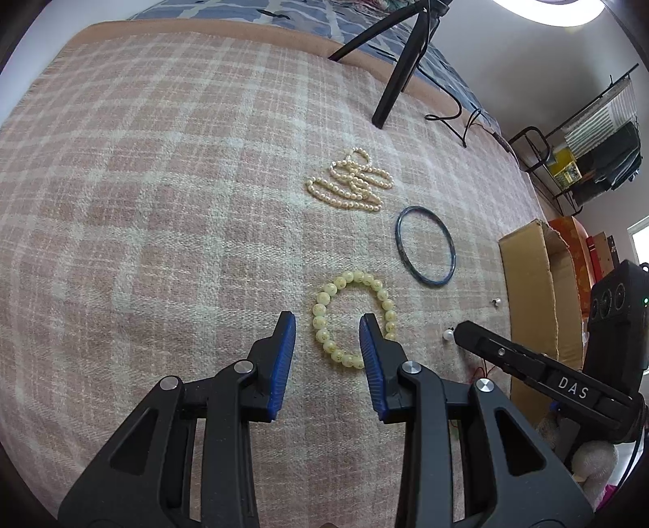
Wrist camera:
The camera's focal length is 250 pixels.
Question: Of pixel (398,437) and pixel (493,83), is the latter farther from the camera?
A: No
B: Yes
Answer: B: Yes

Question: What's the depth of pixel (304,223) in this frame?
A: 27.9 inches
B: 13.2 inches
C: 6.2 inches
Answer: C: 6.2 inches

Question: how much behind pixel (179,280) is pixel (514,265)
A: 6.9 inches
B: 4.4 inches
C: 2.8 inches
Answer: B: 4.4 inches

Question: How far is pixel (280,234) from where the picture was taken?
A: 8.7 inches
B: 5.9 inches
Answer: B: 5.9 inches

Question: dist pixel (280,234) to pixel (304,223)?
A: 1.3 inches
B: 0.7 inches
Answer: B: 0.7 inches

Question: Give the depth of pixel (314,191) relative to the camera.
A: 6.7 inches
B: 10.2 inches
C: 15.7 inches
Answer: A: 6.7 inches

